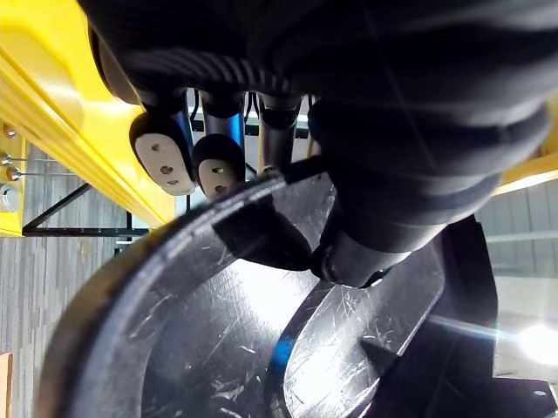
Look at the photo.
Of the point at (202,369) and the point at (137,300), the more remote from the camera is the point at (202,369).
The point at (202,369) and the point at (137,300) are 0.058 meters apart.
The range from the camera to the point at (115,335) is 0.066 meters.
The distance between the lens and the point at (321,175) is 0.090 meters.
